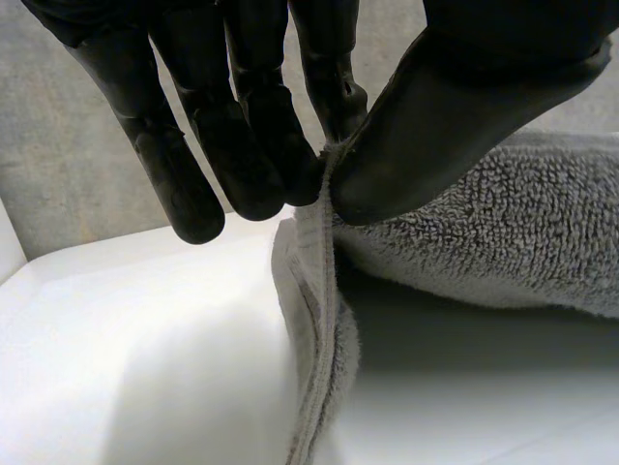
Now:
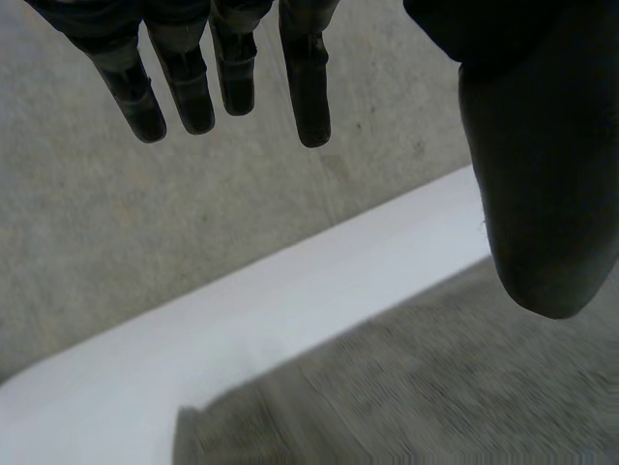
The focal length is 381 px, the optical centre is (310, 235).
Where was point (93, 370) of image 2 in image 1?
[121, 258]
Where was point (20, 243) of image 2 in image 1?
[74, 133]
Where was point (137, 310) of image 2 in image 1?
[166, 221]
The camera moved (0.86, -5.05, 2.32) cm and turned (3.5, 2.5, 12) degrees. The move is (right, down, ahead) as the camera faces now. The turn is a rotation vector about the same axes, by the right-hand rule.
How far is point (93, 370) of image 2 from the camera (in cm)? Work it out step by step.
Same point in image 1: (121, 258)
Lens distortion: small
Corrected for the turn = (121, 258) rotated by (-3.5, -2.5, -12) degrees = (110, 324)
Shift in y = 324 − 370 = -46 px
Pixels from centre = 324 − 235 = 89 px
Depth = (focal length × move down − pixels from centre × move ahead) ÷ shift = (381 × (-5.05) − 89 × 2.32) ÷ (-46) = (-1924.05 − 206.48) ÷ (-46) = -2130.53 ÷ (-46) = 46.3 cm
